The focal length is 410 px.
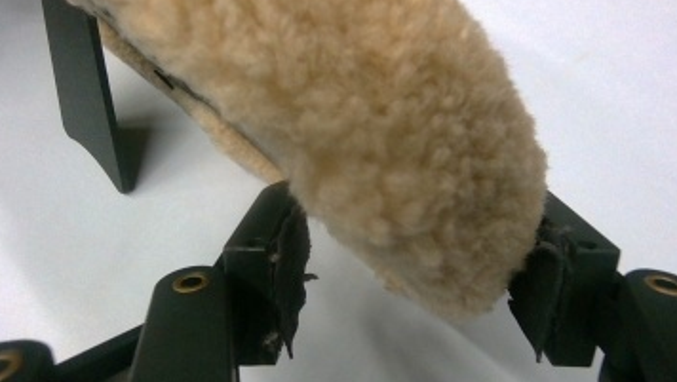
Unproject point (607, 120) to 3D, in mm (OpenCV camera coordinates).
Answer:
(124, -33, 184)

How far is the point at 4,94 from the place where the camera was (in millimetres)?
201

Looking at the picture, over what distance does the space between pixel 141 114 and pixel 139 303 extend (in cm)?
9.0

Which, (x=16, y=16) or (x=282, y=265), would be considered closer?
(x=282, y=265)

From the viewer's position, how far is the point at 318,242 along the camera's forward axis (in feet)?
0.51

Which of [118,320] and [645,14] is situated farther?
[645,14]

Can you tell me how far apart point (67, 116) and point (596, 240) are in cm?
19.3

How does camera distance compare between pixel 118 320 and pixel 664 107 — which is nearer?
pixel 118 320

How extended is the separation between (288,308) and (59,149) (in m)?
0.15

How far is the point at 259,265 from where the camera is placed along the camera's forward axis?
2.87 inches

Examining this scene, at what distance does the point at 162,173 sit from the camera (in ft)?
0.57

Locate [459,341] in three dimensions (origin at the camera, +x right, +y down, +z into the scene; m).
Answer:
(0.040, 0.050, 0.134)

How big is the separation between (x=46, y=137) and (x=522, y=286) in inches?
7.86

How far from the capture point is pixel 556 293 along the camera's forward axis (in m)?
0.07

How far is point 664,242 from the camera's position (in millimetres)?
150

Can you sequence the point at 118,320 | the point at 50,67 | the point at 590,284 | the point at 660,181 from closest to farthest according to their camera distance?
the point at 590,284, the point at 118,320, the point at 660,181, the point at 50,67

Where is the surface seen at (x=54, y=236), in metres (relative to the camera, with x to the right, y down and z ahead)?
(-0.106, 0.017, 0.159)

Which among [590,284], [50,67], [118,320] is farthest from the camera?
[50,67]

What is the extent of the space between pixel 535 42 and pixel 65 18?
21.0 cm

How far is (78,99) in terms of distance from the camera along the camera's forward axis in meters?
0.16

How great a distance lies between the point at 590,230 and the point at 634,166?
128 millimetres

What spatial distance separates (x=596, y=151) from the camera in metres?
0.17

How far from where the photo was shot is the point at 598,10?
0.23 metres
